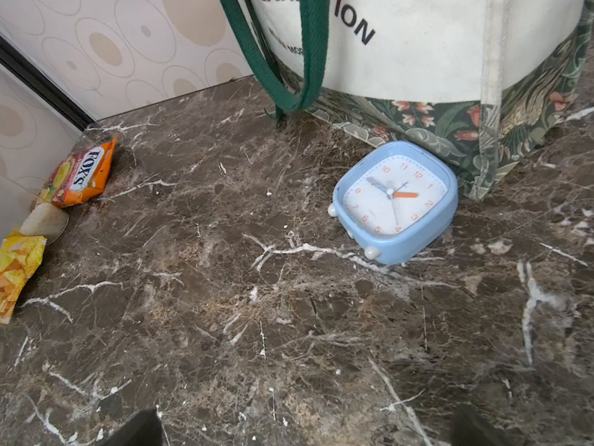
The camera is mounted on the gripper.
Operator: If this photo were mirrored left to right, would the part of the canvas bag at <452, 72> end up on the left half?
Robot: Yes
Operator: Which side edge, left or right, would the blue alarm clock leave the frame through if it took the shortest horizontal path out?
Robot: Right
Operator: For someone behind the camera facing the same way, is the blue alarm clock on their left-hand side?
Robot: No
